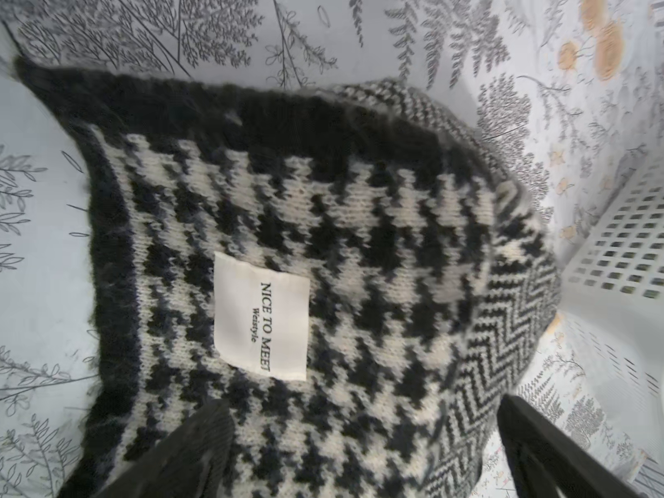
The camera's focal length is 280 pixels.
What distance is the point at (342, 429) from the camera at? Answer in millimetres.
122 millimetres from the camera.
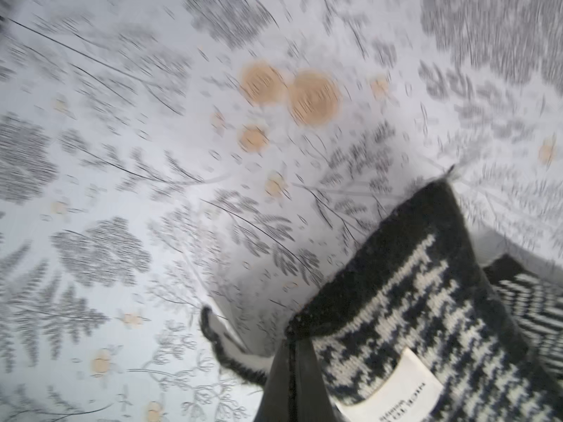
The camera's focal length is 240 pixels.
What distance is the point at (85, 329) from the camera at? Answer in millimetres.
198 millimetres from the camera.
